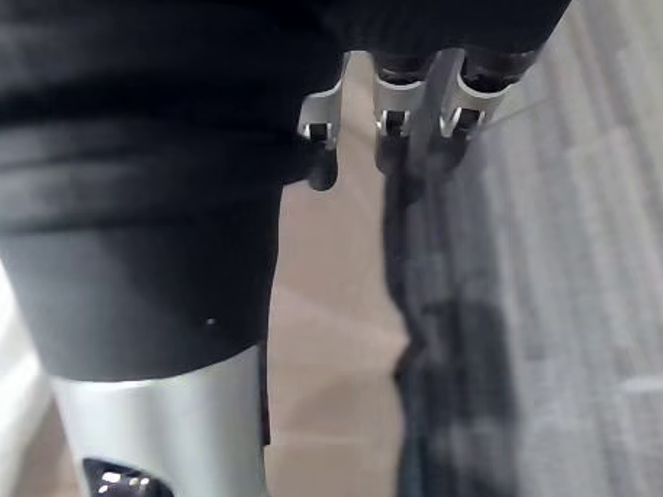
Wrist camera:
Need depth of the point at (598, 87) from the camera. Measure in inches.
Depth: 28.5 in.
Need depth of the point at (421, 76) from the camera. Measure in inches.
Depth: 5.7 in.
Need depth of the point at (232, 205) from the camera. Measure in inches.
Depth: 2.4 in.
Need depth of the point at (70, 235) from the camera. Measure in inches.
Depth: 2.1 in.
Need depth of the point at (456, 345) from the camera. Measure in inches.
Depth: 29.4 in.
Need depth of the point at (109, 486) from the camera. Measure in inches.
Depth: 2.3 in.
